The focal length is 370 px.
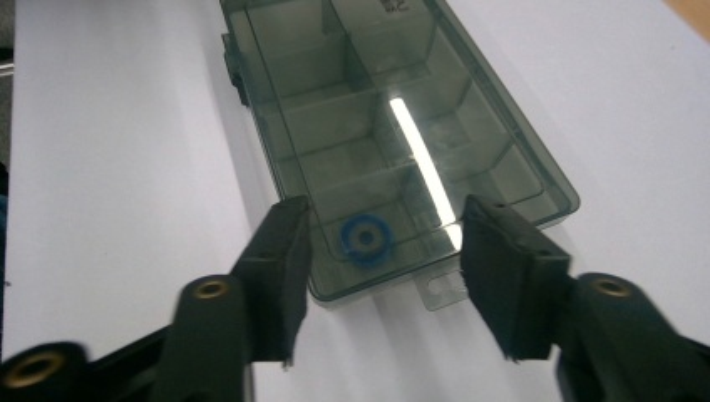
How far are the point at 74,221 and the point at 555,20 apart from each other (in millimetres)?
367

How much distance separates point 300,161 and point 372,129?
50mm

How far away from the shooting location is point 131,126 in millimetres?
231

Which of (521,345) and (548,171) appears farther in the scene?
(548,171)

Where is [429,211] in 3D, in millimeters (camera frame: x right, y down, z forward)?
(44, 7, 214)

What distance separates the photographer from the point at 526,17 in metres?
0.292

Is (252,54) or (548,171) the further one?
(252,54)

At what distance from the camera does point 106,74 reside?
247 millimetres

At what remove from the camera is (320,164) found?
22.5 cm

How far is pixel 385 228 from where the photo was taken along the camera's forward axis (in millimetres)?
202

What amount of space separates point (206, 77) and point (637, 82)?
0.312 metres

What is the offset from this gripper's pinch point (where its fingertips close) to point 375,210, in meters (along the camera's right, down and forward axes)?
(0.004, -0.001, 0.100)

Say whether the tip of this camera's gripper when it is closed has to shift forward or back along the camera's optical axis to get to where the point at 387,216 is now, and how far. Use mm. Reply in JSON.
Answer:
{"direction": "forward", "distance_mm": 99}

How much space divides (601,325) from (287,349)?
0.185 feet

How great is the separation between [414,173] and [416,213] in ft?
0.102

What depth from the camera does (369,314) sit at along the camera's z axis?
0.191 m

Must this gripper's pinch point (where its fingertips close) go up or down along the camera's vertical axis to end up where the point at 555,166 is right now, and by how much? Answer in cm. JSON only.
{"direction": "up", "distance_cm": 2.4}

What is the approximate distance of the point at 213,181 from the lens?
0.217m

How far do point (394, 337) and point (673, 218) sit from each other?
0.189 m

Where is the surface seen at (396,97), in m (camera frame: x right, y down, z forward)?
(0.024, -0.059, 0.210)

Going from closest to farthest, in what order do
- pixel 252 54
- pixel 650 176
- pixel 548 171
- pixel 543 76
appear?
pixel 548 171 → pixel 252 54 → pixel 650 176 → pixel 543 76

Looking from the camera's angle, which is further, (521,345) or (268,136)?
(268,136)

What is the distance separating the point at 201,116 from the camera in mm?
237

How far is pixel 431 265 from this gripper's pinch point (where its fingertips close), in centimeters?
5.8

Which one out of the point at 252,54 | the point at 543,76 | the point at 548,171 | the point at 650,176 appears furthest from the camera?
the point at 543,76

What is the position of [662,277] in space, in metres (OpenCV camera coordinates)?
(0.176, 0.044, 0.206)

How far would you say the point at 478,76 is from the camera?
21.3 cm
